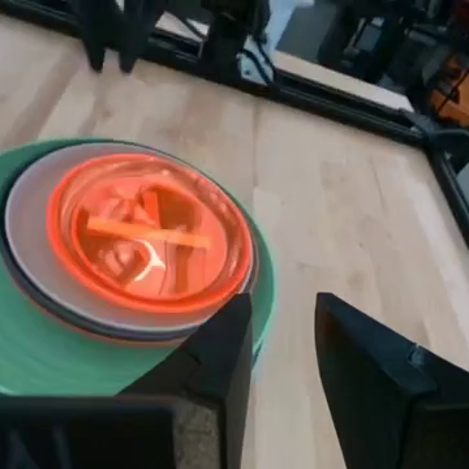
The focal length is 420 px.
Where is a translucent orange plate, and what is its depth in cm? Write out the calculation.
Location: (150, 240)
Opposite edges: (47, 233), (249, 233)
Apparent span = 249 - 47 = 202 px
Actual span: about 15.3 cm
Distance = focal length * actual span / apparent span = 420 * 15.3 / 202 = 31.8 cm
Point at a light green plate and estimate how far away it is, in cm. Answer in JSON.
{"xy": [31, 357], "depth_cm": 26.2}
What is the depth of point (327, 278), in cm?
42.6
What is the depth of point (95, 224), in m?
0.316
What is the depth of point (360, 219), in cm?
50.9
